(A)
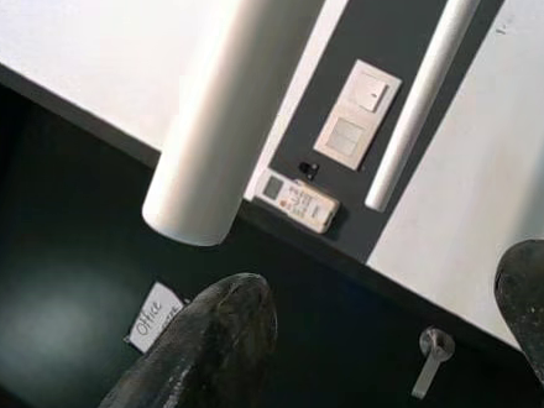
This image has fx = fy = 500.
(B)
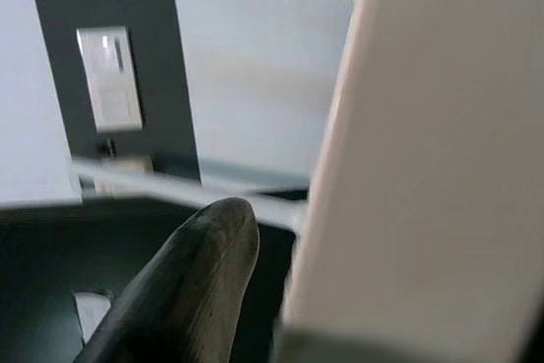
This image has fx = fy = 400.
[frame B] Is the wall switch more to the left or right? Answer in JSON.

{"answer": "left"}

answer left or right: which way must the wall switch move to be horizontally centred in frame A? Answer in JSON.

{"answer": "left"}

